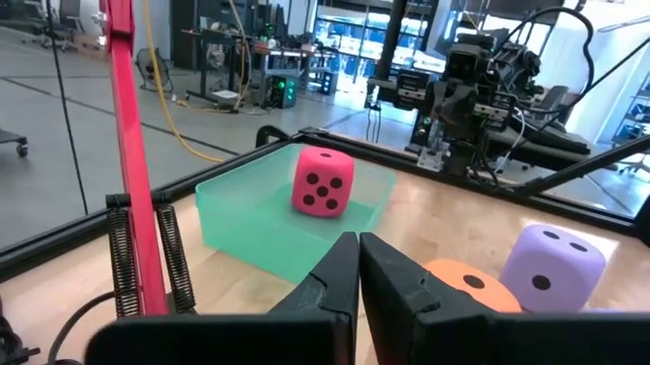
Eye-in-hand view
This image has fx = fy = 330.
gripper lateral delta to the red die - Left: 1.7 centimetres
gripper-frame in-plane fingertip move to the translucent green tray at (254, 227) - Left: 8.5 centimetres, then down: 9.8 centimetres
